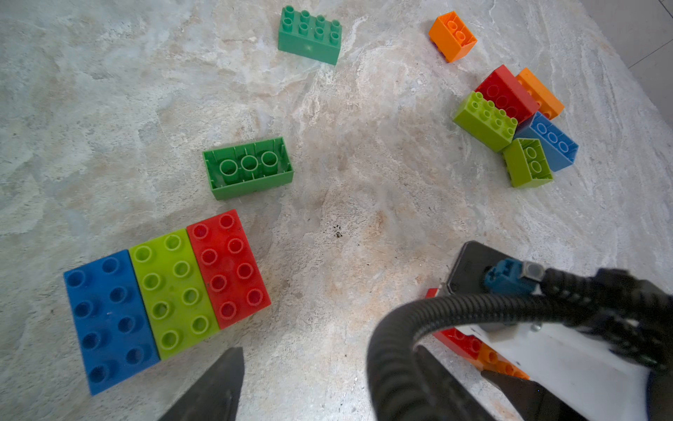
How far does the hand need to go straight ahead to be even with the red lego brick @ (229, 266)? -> about 54 millimetres
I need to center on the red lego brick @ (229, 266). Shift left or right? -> left
